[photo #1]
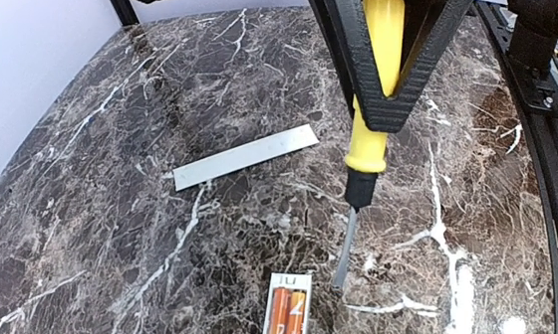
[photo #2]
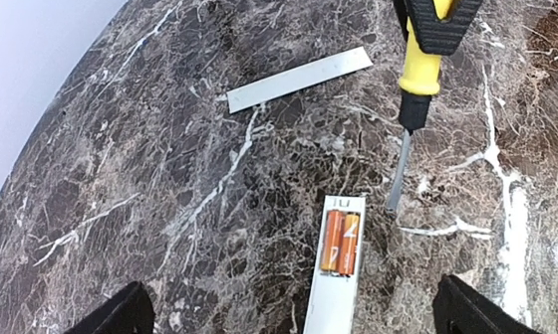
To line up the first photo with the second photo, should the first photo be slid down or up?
up
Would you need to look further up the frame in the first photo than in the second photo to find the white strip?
no
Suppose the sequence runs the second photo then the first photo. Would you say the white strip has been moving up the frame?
no
